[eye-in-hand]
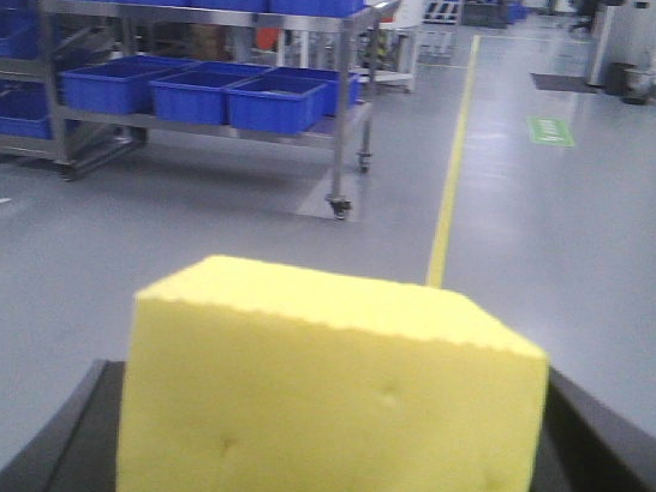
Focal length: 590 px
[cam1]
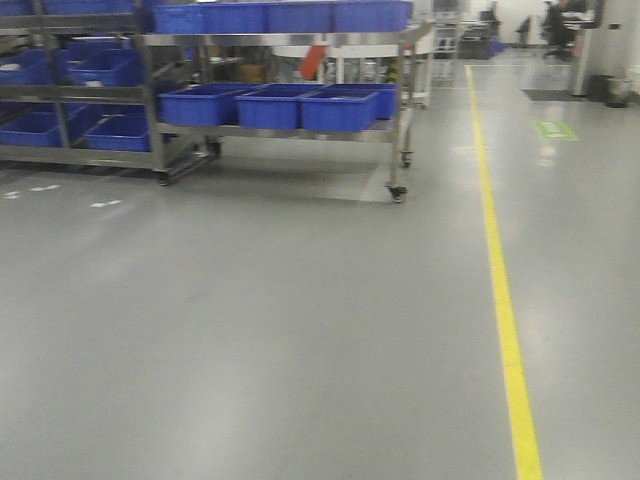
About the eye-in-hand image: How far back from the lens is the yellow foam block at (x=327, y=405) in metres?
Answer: 0.08 meters
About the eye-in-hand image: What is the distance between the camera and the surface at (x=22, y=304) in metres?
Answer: 2.00 meters
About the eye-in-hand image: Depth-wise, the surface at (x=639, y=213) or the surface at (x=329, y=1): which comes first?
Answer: The surface at (x=329, y=1)
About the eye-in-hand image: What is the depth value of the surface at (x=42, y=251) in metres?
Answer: 2.32 meters
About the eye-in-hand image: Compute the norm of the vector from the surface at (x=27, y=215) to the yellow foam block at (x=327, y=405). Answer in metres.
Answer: 2.85 meters
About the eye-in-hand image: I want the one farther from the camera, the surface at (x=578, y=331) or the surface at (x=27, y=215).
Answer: The surface at (x=27, y=215)
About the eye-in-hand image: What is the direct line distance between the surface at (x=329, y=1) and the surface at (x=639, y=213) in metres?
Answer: 1.79 meters
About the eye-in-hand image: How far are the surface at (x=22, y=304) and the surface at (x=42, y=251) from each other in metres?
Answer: 0.38 meters
